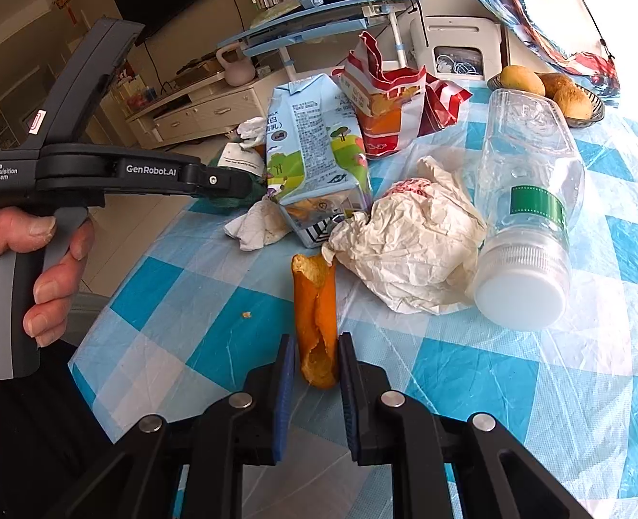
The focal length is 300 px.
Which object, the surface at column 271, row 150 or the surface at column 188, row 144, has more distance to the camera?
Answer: the surface at column 188, row 144
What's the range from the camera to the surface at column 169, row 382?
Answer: 136 millimetres
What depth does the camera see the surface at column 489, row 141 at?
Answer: 124 millimetres
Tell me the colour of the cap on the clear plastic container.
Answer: The cap is white.
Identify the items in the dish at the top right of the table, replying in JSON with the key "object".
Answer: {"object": "brown, rounded items that look like potatoes or bread rolls"}
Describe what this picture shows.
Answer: A gripper reaches towards a curved piece of orange peel or rind on a checked tablecloth, with crumpled paper, a carton, a red packet and a clear plastic bottle nearby, while a hand holds a tool at the left.
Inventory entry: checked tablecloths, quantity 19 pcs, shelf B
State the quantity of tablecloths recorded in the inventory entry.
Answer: 19 pcs
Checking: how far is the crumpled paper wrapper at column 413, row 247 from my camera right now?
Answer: 119 millimetres
